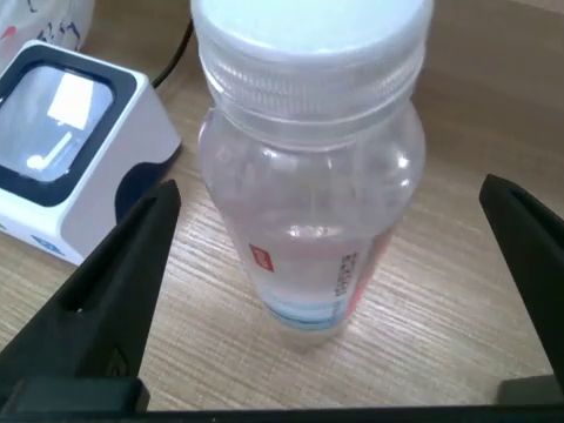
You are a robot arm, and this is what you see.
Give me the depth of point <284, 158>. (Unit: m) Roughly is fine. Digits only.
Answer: 0.07
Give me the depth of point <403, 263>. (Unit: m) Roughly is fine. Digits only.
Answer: 0.24
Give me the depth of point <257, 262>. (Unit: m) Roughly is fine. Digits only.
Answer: 0.10
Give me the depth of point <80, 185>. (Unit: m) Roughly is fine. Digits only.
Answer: 0.21
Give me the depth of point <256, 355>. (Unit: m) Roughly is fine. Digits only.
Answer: 0.22
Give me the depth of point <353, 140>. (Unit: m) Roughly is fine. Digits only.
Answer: 0.07
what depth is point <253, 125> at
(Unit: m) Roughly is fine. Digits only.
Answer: 0.06
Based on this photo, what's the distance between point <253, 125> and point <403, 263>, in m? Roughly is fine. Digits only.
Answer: 0.20
